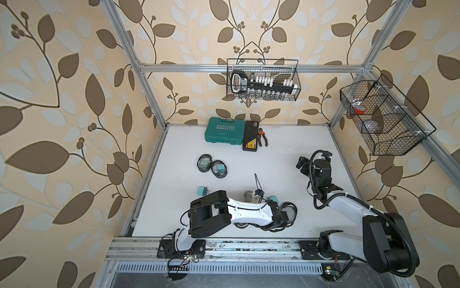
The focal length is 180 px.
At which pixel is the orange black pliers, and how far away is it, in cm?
(261, 134), 116.9 cm
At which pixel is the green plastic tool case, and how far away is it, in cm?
(218, 130), 114.2 cm
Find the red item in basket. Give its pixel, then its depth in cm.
(360, 110), 82.1 cm
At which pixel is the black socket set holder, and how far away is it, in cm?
(240, 82), 85.6 cm
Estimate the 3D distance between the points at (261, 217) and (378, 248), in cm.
28.8
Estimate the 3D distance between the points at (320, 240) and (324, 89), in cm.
81.1
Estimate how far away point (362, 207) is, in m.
0.51
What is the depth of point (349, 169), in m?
1.06
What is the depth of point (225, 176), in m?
0.97
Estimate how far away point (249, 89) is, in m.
0.89
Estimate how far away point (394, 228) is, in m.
0.41
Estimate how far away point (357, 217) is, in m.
0.50
